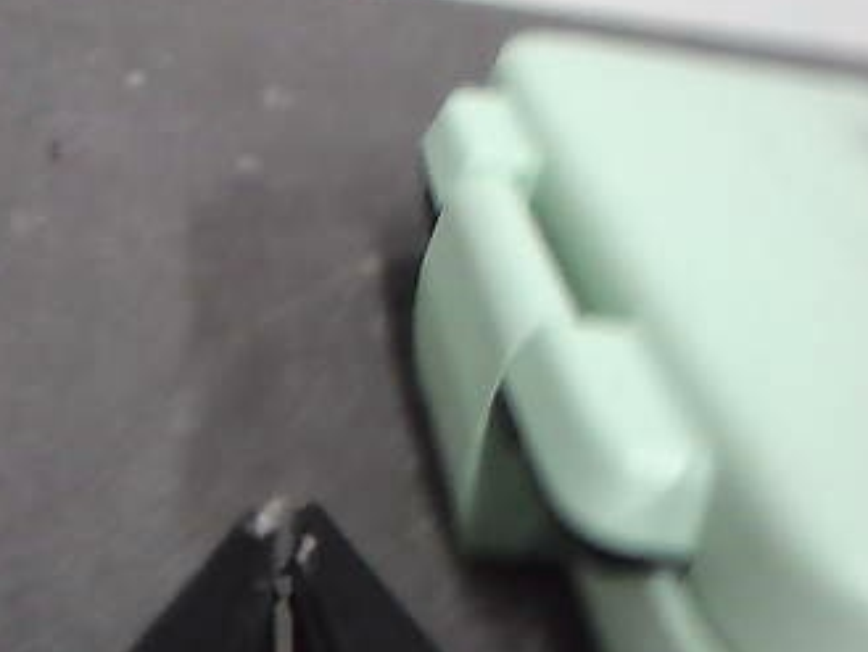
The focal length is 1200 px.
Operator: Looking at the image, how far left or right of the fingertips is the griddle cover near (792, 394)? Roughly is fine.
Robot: I'd say 10 cm to the right.
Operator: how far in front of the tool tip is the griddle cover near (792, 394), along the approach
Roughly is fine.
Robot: Looks like 11 cm.
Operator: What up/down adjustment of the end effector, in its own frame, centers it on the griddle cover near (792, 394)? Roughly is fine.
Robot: You'd move 4 cm down.
